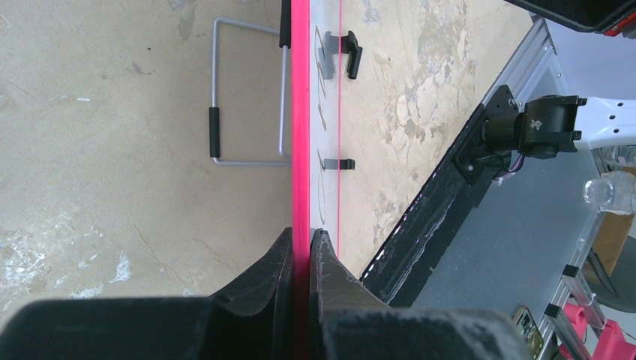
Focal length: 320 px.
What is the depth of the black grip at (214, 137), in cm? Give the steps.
Real size ≈ 5.2 cm
Endpoints: (214, 107), (215, 157)
Apparent size = sqrt((215 - 214)^2 + (157 - 107)^2) = 50 px
Distance from the camera = focal length * real size / apparent size = 320 * 5.2 / 50 = 33.3 cm
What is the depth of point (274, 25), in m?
0.37
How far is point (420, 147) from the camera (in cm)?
50.8
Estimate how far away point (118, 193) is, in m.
0.30
